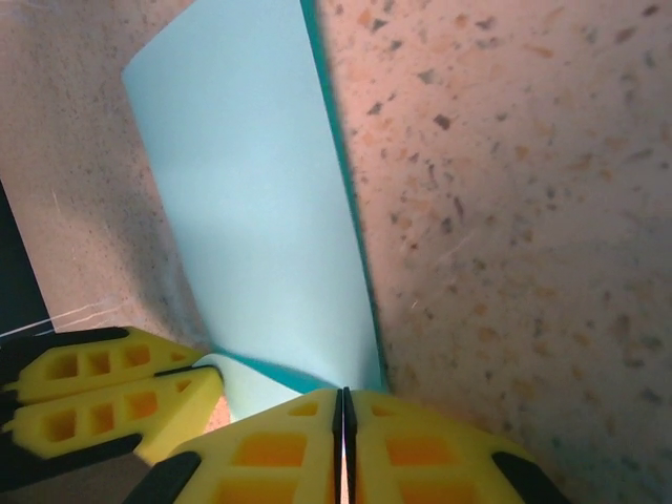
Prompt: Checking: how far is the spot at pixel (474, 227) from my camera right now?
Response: 65 mm

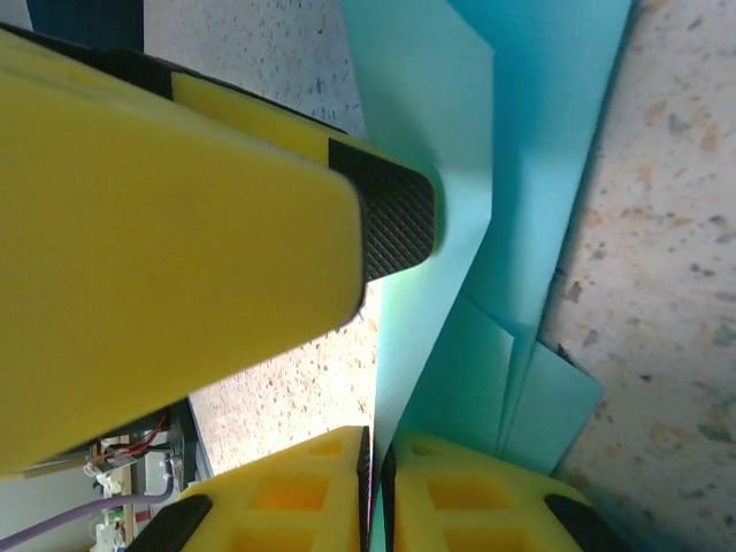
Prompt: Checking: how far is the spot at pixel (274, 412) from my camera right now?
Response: 191 mm

